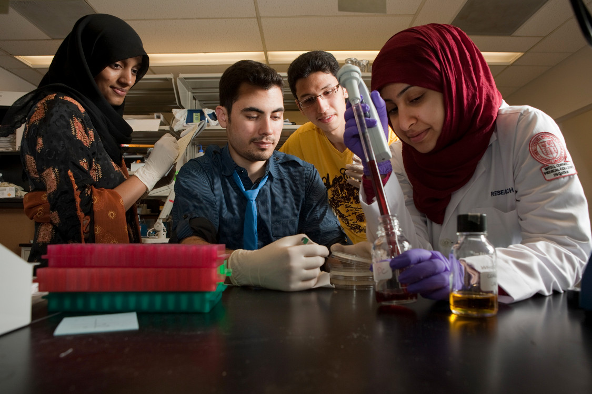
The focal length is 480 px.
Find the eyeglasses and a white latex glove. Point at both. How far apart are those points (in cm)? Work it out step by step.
Eyeglasses: pixel (322, 95), depth ≈ 143.3 cm
White latex glove: pixel (279, 265), depth ≈ 69.0 cm
Gap in the image plane ≈ 41.4 cm
Depth gap = 143.3 - 69.0 = 74.3 cm
Straight-line distance = √(gap in the image plane² + depth gap²) = √(41.4² + 74.3²) = 85.1 cm
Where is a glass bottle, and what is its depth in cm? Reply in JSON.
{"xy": [473, 269], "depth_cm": 56.2}
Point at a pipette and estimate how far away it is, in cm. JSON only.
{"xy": [368, 134], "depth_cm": 70.6}
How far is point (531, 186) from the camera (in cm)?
83.1
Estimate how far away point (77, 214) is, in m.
1.002
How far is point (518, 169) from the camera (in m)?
0.869
